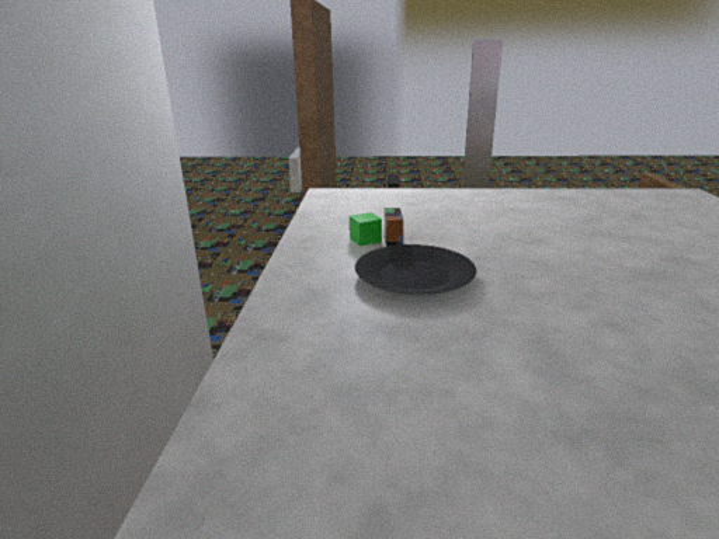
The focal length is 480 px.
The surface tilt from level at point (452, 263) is 19°.
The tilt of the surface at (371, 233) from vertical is 0°.
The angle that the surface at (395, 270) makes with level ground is 1°.
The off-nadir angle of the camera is 65°.
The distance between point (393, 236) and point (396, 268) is 4 inches.
